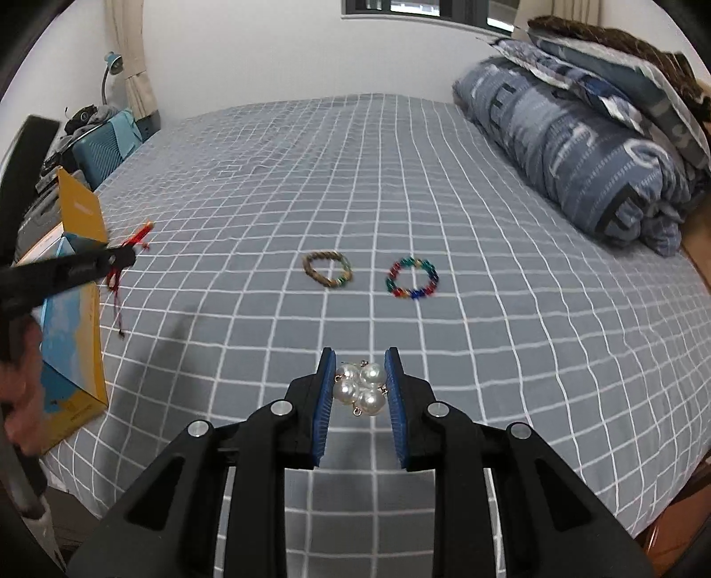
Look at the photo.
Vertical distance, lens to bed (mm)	223
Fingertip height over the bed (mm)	104
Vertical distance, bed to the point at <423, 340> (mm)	0
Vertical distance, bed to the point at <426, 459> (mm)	144
